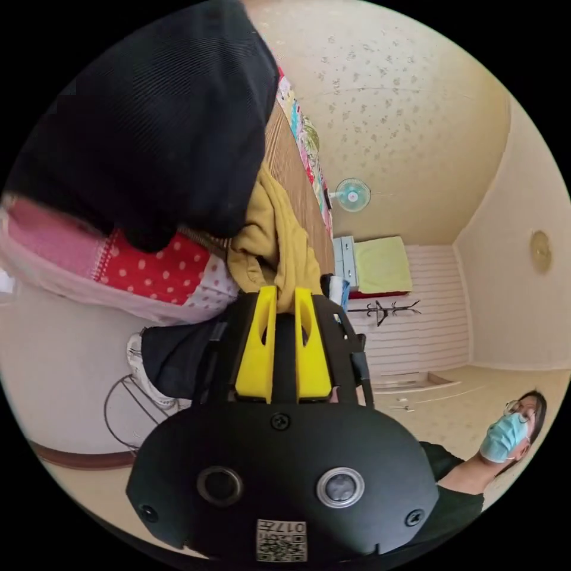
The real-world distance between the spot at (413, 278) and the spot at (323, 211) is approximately eight feet.
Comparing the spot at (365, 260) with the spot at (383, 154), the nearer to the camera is the spot at (383, 154).
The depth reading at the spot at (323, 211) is five feet.
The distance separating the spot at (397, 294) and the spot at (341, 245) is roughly four feet.
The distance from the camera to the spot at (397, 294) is nine feet.
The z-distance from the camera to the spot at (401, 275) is eight feet.
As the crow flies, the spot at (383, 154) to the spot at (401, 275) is six feet.
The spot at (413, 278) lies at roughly nine feet from the camera.
